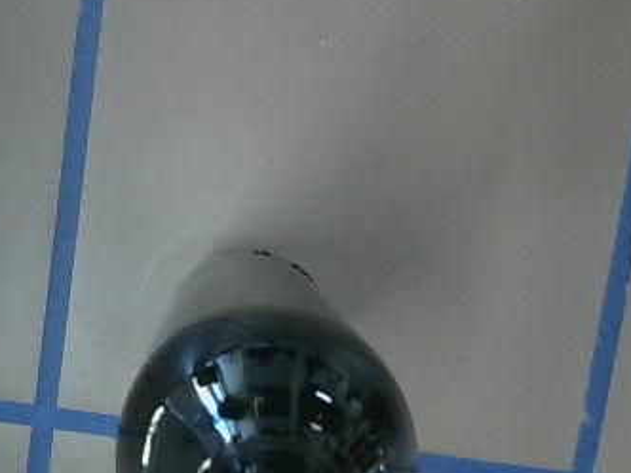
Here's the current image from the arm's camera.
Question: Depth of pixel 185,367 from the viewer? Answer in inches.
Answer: approximately 7.8 inches

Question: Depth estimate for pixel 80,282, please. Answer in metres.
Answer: approximately 0.374 metres

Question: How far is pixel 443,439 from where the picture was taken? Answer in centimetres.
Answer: approximately 39.5 centimetres

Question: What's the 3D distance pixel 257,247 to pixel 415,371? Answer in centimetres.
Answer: approximately 8.8 centimetres

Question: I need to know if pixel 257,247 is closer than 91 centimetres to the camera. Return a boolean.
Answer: true

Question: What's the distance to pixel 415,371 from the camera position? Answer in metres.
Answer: approximately 0.391 metres

